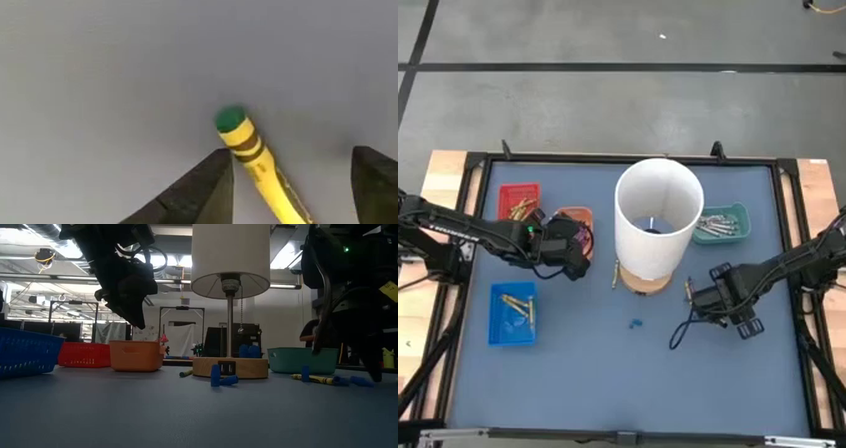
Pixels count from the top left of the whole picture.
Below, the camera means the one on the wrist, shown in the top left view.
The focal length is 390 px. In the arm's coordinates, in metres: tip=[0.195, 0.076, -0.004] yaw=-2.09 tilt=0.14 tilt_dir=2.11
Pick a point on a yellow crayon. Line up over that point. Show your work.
Yellow crayon: pixel (279, 194)
Where the gripper would land: (291, 159)
Gap right in the image ~ -0.003 m
Gap up in the image ~ -0.010 m
Image right, in the arm's axes = (cos(yaw), sin(yaw)) = (cos(-2.09), sin(-2.09)) = (-0.496, -0.868)
Image up, in the arm's axes = (-sin(yaw), cos(yaw)) = (0.868, -0.496)
Move = gap right * image right + gap up * image up = -0.003 * (-0.496, -0.868) + (-0.010) * (0.868, -0.496) = (-0.007, 0.008) m
New position = tip + move = (0.195, 0.076) + (-0.007, 0.008) = (0.188, 0.084) m
Distance to move = sqrt((-0.007)**2 + 0.008**2) = 0.011 m
Lined up before the move (within 0.02 m)? 0.011 < 0.02, so yes
